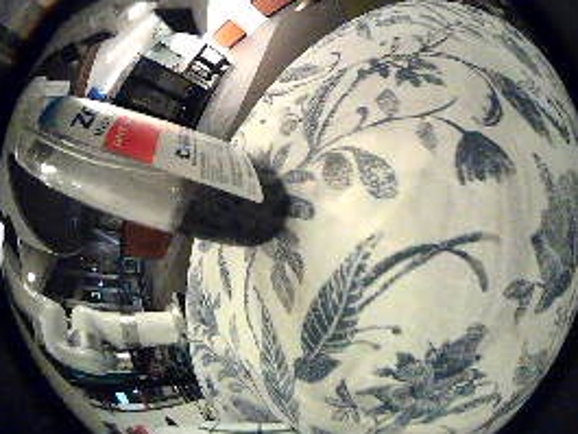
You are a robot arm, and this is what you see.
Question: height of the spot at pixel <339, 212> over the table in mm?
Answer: 0

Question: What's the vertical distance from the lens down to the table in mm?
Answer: 88

